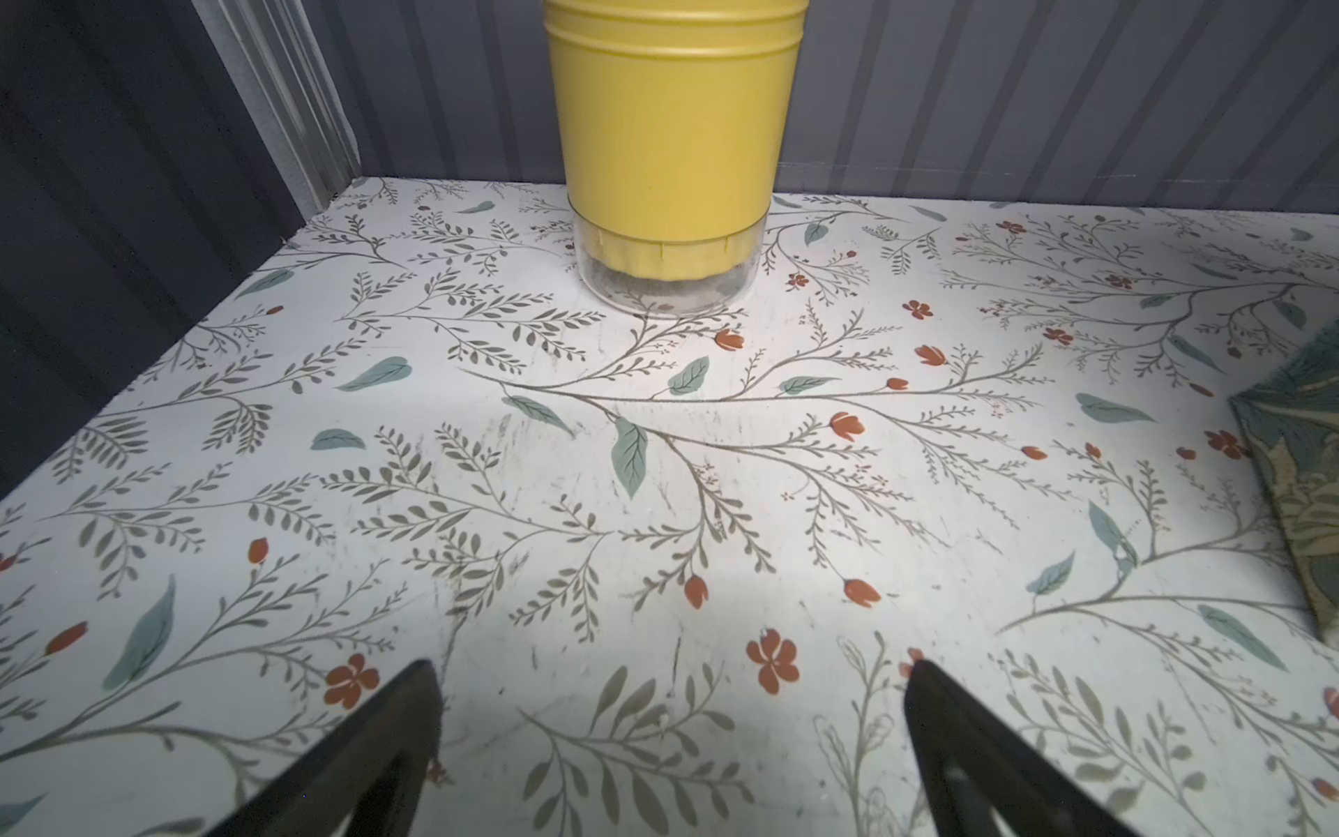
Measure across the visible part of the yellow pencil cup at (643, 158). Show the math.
True span ~ 9.9 cm
Edges: (563, 158), (777, 158)
Span in the image = 777 - 563 = 214 px
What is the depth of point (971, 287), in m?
0.290
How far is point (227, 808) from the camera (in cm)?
12.2
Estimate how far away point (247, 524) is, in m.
0.175
